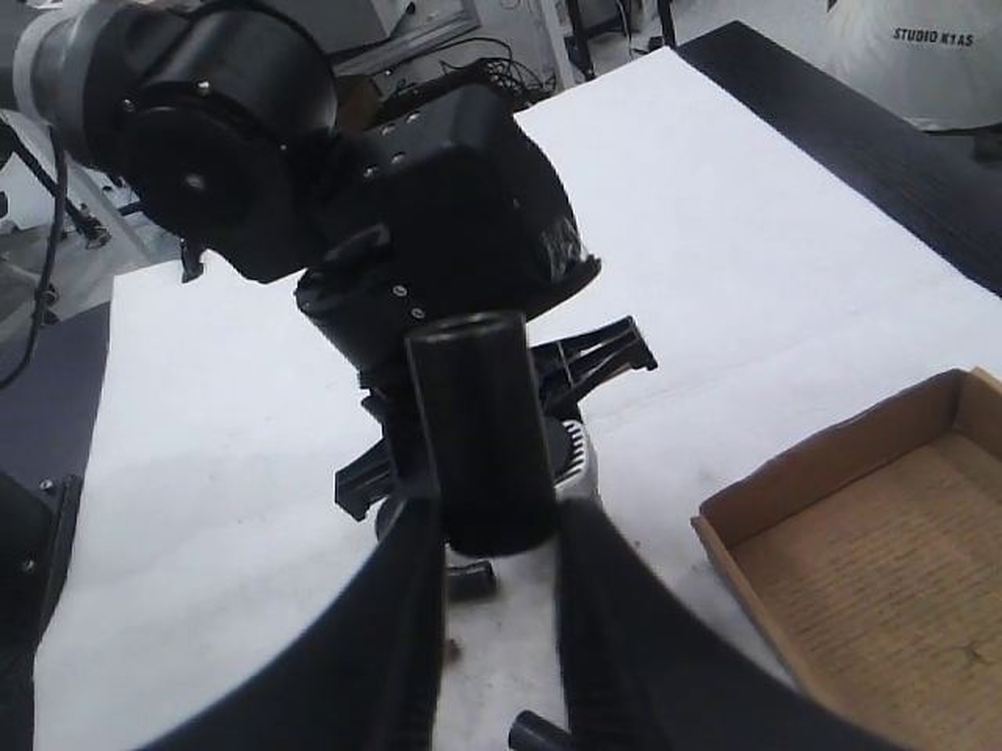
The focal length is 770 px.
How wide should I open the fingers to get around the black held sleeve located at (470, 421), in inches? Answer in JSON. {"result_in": 0.7}
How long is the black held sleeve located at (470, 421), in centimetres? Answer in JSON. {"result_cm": 3.6}
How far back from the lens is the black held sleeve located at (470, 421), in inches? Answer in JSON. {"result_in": 4.4}
